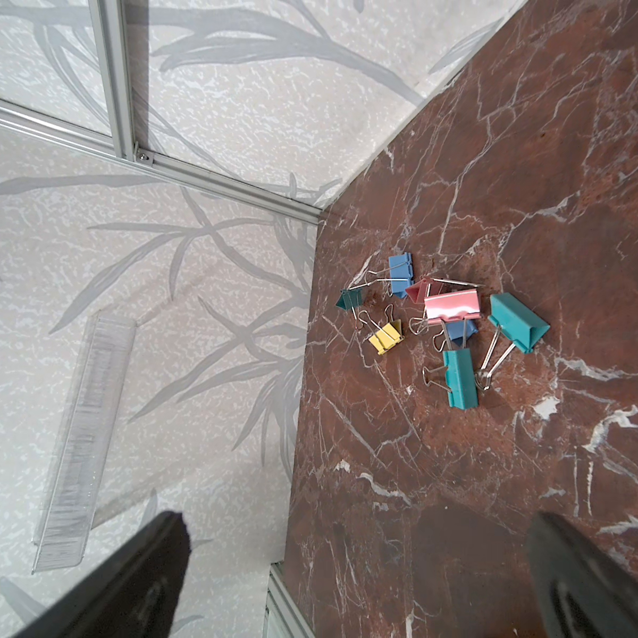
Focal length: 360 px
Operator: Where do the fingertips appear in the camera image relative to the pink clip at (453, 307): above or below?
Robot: below
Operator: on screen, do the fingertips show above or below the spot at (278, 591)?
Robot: above
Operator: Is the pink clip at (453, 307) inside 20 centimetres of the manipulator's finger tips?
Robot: no
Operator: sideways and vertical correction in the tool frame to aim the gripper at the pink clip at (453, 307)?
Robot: 9.3 centimetres to the right, then 5.5 centimetres down
